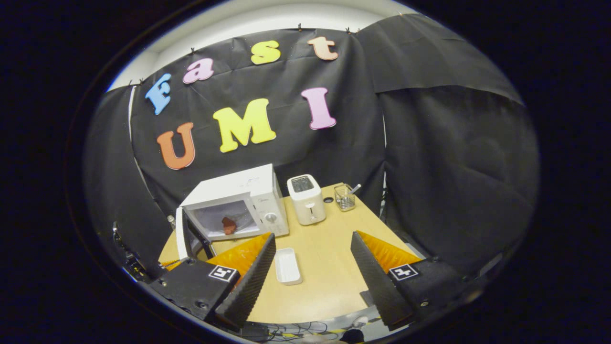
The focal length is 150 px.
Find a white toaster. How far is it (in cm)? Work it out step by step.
Location: (304, 189)
Endpoints: (293, 203), (321, 194)
Apparent size = sqrt((321 - 293)**2 + (203 - 194)**2) = 29 px
Physical size ~ 11.6 cm
Distance = focal length * physical size / apparent size = 150 * 11.6 / 29 = 60.0 cm
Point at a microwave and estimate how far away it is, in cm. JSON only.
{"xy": [238, 196], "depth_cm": 48.1}
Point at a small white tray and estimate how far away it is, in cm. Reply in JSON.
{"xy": [287, 270], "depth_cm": 39.4}
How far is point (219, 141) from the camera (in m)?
0.795
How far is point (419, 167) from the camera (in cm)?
70.0
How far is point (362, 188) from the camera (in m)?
1.075
